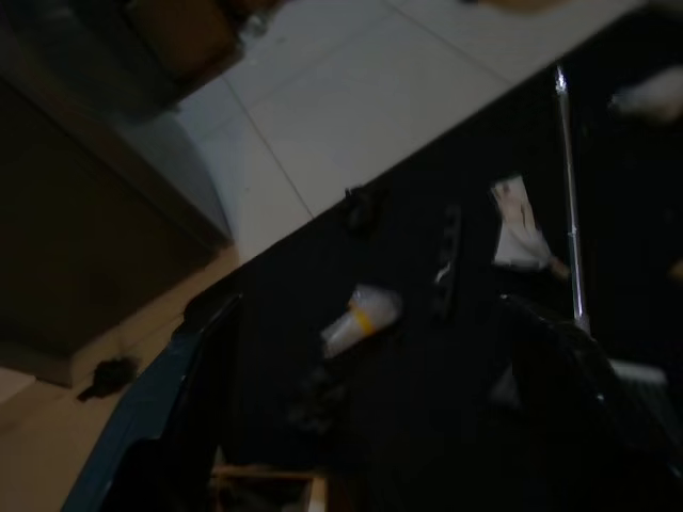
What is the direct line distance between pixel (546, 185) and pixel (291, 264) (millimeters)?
That's roughly 443 millimeters.
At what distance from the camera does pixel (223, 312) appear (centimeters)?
It's roughly 9.6 centimeters from the lens.
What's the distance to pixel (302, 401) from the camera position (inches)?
23.3 inches.
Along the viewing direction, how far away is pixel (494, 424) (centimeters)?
Roughly 52.8 centimeters.
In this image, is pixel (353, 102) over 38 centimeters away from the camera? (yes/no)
Yes
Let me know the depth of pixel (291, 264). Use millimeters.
That's 767 millimeters.
